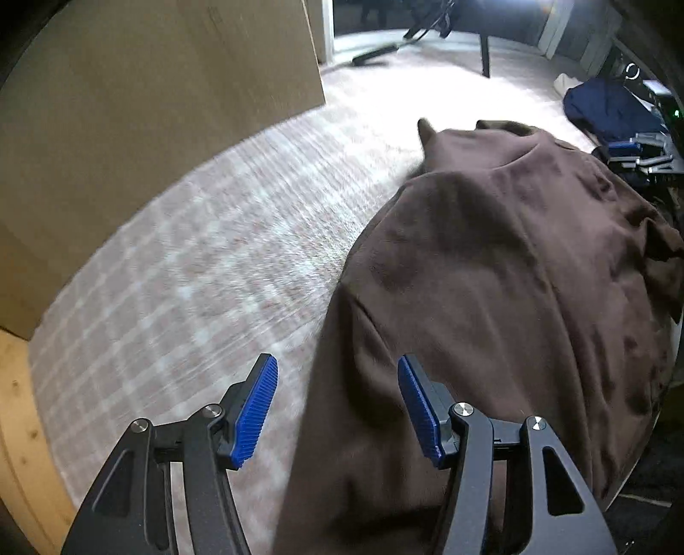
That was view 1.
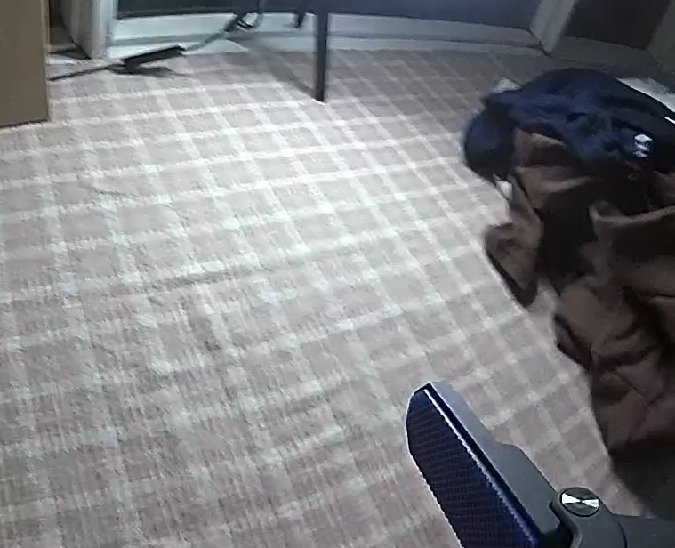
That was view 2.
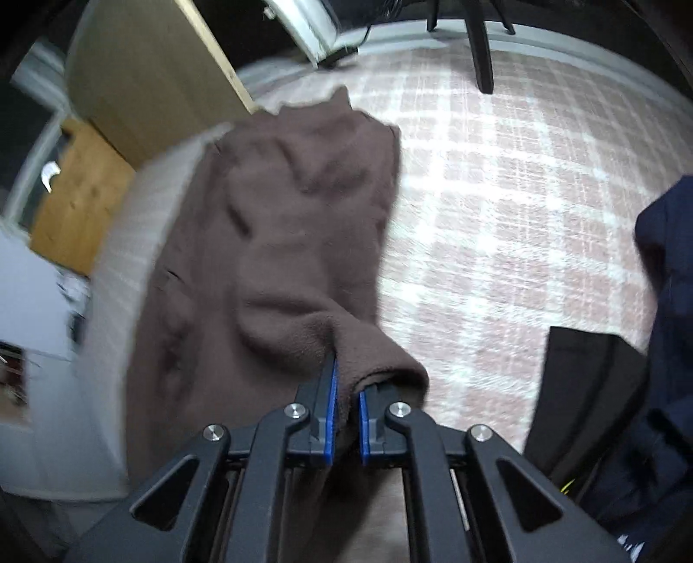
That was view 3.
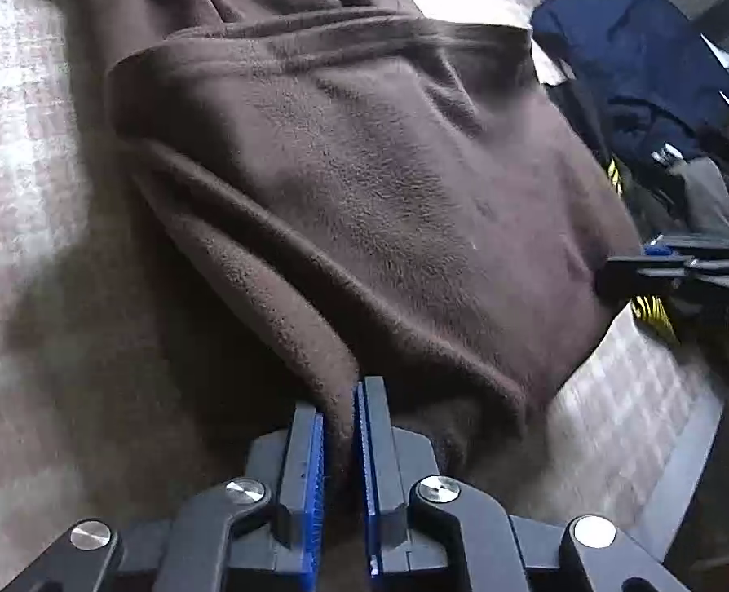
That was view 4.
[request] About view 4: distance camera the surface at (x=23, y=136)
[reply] 0.158m
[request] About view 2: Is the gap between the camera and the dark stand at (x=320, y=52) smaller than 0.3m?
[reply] no
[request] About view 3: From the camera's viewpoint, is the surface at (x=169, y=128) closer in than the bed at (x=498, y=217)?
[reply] no
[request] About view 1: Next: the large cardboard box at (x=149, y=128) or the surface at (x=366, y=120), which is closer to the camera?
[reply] the large cardboard box at (x=149, y=128)
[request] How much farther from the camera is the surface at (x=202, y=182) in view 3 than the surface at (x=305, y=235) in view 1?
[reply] 0.071m
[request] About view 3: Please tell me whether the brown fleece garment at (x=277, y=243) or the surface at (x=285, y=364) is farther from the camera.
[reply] the brown fleece garment at (x=277, y=243)
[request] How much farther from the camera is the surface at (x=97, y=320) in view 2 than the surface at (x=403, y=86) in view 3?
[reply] 0.117m
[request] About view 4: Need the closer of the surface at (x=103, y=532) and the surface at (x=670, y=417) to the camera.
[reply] the surface at (x=103, y=532)
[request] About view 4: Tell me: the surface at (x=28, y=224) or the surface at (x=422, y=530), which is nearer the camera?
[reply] the surface at (x=422, y=530)
